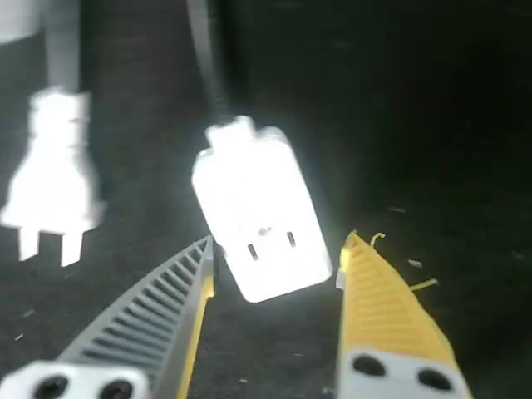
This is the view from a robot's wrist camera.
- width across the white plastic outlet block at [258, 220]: 0.032 metres
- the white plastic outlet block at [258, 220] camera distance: 0.115 metres
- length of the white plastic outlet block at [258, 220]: 0.058 metres
